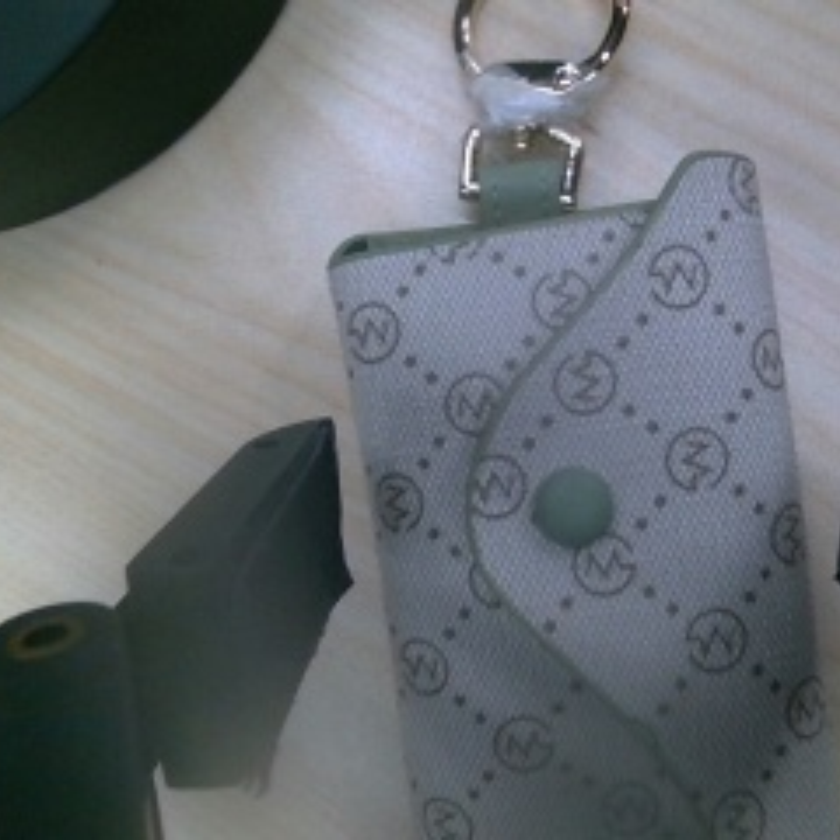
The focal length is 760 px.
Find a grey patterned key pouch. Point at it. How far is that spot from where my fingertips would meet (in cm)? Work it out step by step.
Where the fingertips would meet: at (583, 463), depth ≈ 11.2 cm
Grey patterned key pouch: at (572, 526), depth ≈ 9.9 cm
Forward = object depth - fingertip depth = 9.9 - 11.2 = -1.3 cm
Right of the fingertips ≈ -0.3 cm
Down from the fingertips ≈ 0.7 cm
Straight-line distance = √(forward² + right² + down²) = √((-1.3)² + (-0.3)² + 0.7²) = 1.5 cm
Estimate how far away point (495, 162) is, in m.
0.11
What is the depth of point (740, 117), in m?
0.12
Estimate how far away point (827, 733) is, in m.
0.11
